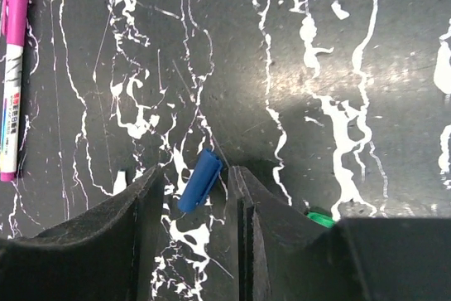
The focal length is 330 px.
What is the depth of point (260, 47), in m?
0.19
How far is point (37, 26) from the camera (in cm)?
23.2
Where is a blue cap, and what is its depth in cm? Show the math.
Location: (200, 181)
Edge pixels: (187, 212), (215, 153)
Span in pixels = sqrt((215 - 187)^2 + (212 - 153)^2) = 65 px
Real span ≈ 4.2 cm
Distance from the camera = focal length * real span / span in pixels = 330 * 4.2 / 65 = 21.3 cm
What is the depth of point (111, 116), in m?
0.22
